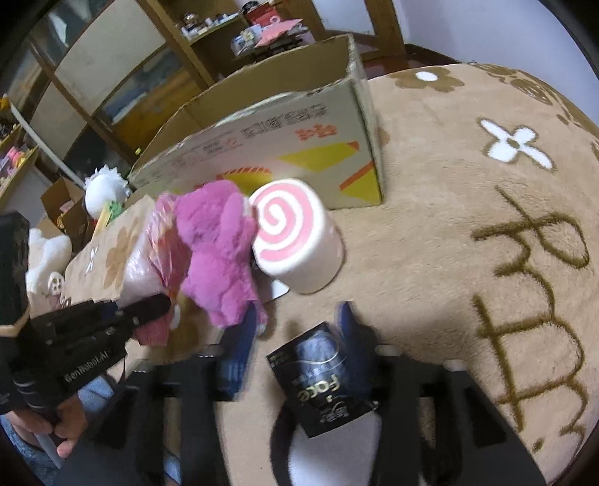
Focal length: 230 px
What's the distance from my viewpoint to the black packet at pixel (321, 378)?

11.7 cm from the camera.

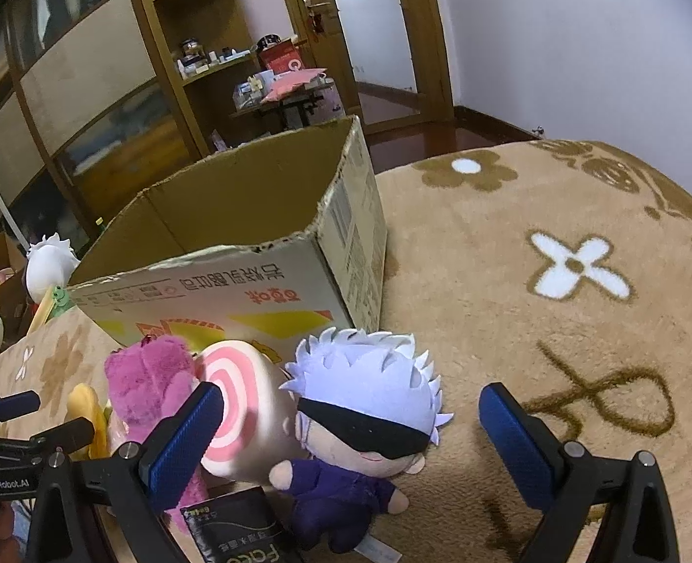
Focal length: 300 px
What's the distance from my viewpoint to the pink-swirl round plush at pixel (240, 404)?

13.2 cm from the camera.

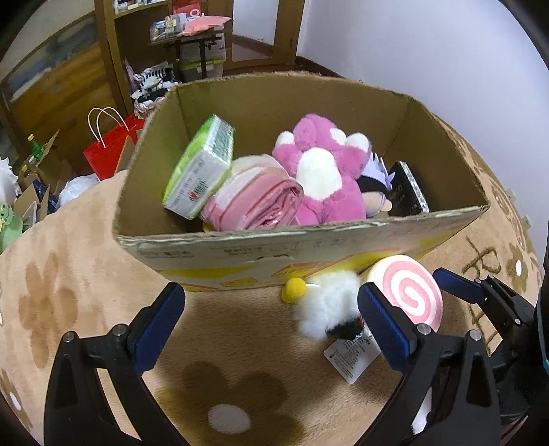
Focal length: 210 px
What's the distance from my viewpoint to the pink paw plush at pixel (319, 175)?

14.0 cm from the camera.

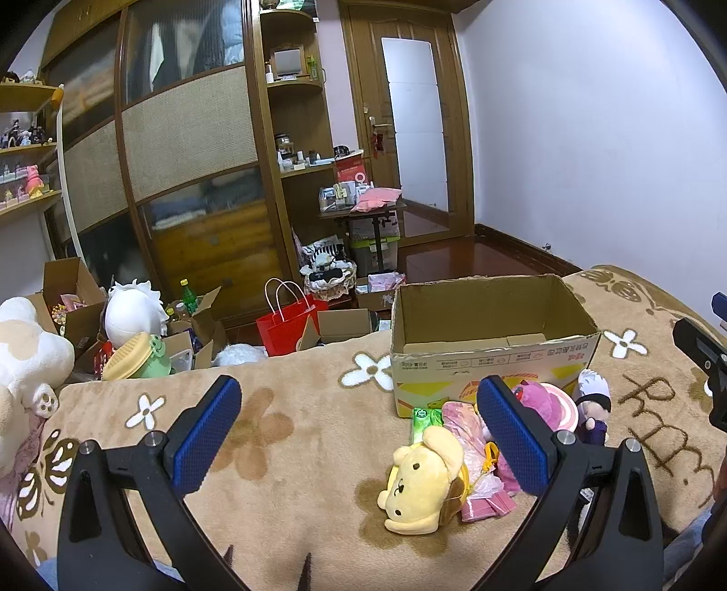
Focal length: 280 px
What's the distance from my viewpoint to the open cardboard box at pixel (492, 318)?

38.4 cm from the camera.

